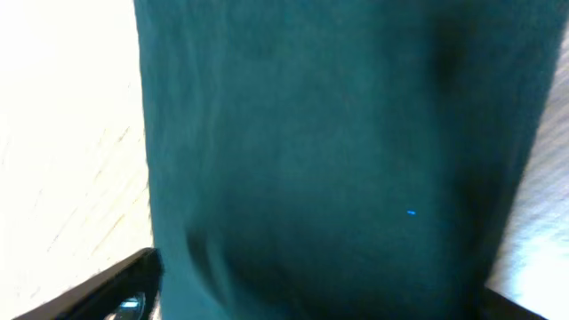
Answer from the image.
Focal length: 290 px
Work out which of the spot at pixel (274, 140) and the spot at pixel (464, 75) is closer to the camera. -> spot at pixel (464, 75)
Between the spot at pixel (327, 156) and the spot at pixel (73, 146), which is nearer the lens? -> spot at pixel (327, 156)
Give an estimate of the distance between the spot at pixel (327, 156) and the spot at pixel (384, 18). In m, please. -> 0.048
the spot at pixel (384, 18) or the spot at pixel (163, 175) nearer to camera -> spot at pixel (384, 18)
